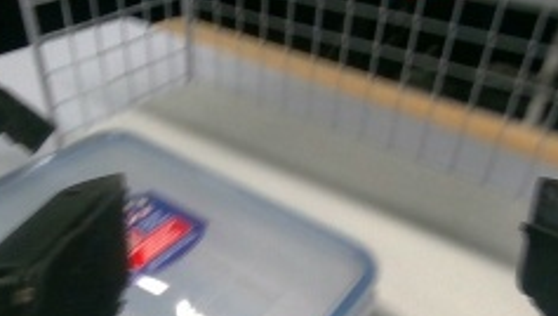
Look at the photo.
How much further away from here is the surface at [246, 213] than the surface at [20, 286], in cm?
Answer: roughly 18.8 cm
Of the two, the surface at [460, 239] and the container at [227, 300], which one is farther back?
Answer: the surface at [460, 239]
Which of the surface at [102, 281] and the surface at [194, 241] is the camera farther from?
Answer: the surface at [194, 241]
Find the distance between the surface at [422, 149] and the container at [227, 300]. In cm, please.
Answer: roughly 28.3 cm
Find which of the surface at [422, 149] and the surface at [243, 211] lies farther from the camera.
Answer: the surface at [422, 149]
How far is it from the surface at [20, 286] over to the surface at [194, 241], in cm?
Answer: roughly 17.2 cm
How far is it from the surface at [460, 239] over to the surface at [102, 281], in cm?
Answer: roughly 28.6 cm
